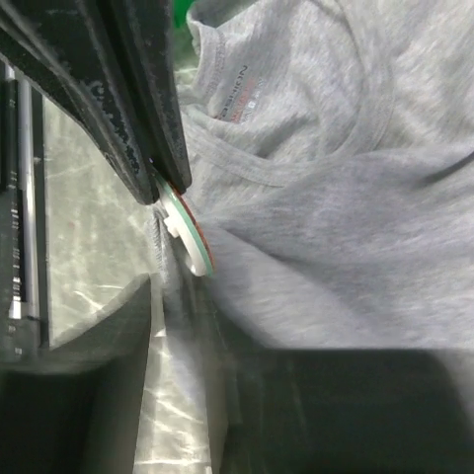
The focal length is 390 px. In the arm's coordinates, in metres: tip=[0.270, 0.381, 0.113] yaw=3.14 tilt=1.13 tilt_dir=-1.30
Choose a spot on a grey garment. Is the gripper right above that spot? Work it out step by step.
Grey garment: at (341, 197)
Spot straight below the gripper: (257, 291)
Error right in the picture ≈ 0.056 m
Error up in the picture ≈ 0.039 m
Picture right, in the arm's axes = (cos(yaw), sin(yaw)) = (cos(3.14), sin(3.14)) = (-1.000, 0.002)
Picture up, in the arm's axes = (-sin(yaw), cos(yaw)) = (-0.002, -1.000)
Move = error right × picture right + error up × picture up = 0.056 × (-1.000, 0.002) + 0.039 × (-0.002, -1.000) = (-0.056, -0.039) m
New position = tip + move = (0.270, 0.381) + (-0.056, -0.039) = (0.214, 0.342) m
Length of the move = √((-0.056)² + (-0.039)²) = 0.068 m
Lined up (within 0.02 m)? 0.068 ≥ 0.02, so no
